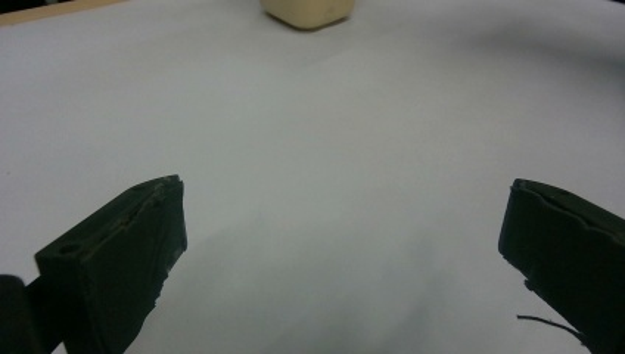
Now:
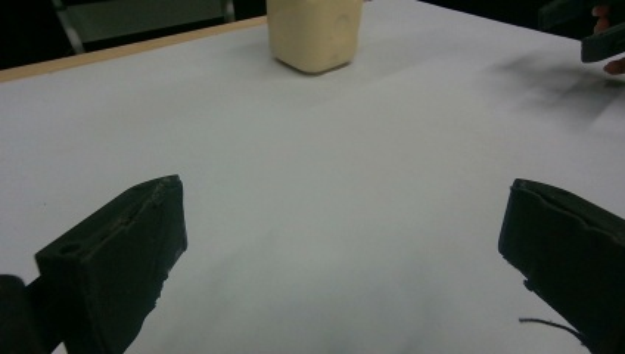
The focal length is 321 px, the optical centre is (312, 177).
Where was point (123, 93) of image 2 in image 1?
[96, 50]
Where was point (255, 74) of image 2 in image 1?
[244, 30]
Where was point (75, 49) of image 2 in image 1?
[49, 4]
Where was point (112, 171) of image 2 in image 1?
[86, 137]
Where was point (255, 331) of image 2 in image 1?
[245, 310]
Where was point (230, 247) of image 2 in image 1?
[217, 219]
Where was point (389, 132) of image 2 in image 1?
[390, 94]
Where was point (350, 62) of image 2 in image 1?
[347, 18]
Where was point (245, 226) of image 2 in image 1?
[233, 197]
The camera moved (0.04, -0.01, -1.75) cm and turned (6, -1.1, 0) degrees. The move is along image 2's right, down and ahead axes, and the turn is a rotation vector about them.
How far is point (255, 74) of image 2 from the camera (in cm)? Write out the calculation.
In image 1: (244, 30)
Lens distortion: small
Without the rotation = (244, 30) rotated by (-6, 1.1, 0) degrees = (253, 69)
Disparity in y = 69 - 74 = -5 px, too small to triangulate
Depth: about 35.4 cm
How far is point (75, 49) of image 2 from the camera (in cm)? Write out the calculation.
In image 1: (49, 4)
Lens distortion: small
Without the rotation = (49, 4) rotated by (-6, 1.1, 0) degrees = (71, 47)
Disparity in x = 71 - 75 = -4 px, too small to triangulate
Depth: about 139.6 cm
